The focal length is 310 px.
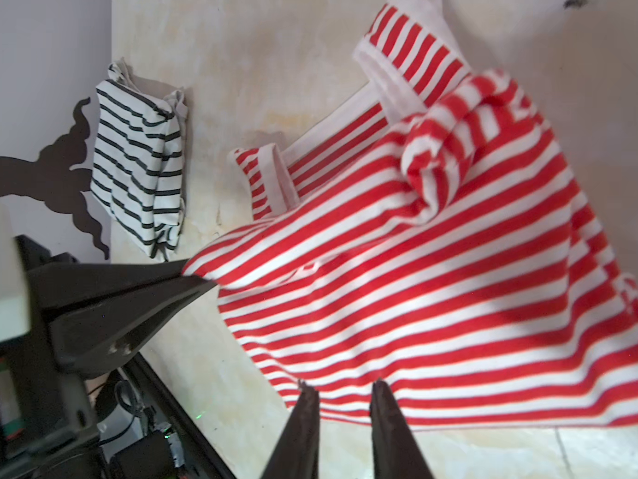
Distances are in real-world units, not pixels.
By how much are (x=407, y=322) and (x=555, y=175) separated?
0.301ft

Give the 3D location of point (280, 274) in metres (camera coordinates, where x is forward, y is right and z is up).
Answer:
(0.175, -0.020, -0.017)

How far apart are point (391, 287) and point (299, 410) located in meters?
0.09

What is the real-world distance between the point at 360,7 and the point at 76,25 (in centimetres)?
48.3

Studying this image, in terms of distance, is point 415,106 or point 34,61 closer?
point 415,106

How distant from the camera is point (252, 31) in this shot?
9.86 inches

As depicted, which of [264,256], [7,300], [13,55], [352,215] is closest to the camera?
[7,300]

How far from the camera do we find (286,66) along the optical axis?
231 mm

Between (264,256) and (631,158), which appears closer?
(631,158)

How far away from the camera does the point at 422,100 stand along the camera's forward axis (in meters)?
0.16

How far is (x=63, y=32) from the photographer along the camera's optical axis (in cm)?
45.2

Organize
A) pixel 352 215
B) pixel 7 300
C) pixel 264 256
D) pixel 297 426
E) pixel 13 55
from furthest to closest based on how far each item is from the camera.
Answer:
pixel 13 55 → pixel 264 256 → pixel 352 215 → pixel 7 300 → pixel 297 426

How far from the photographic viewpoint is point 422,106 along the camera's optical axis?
156mm

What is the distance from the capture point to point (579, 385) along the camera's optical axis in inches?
4.64

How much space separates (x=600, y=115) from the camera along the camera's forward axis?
11.7 centimetres

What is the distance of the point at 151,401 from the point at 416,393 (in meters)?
0.42

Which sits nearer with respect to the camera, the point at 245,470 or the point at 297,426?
the point at 297,426

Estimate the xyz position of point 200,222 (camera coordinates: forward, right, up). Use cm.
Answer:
(33.7, -12.2, 1.7)

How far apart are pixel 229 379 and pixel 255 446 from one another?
0.06m

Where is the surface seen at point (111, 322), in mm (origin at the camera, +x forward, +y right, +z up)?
(167, -103, -38)

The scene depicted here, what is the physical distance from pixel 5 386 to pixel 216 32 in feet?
0.90

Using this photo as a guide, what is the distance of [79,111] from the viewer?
498 mm

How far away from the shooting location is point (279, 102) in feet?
0.79
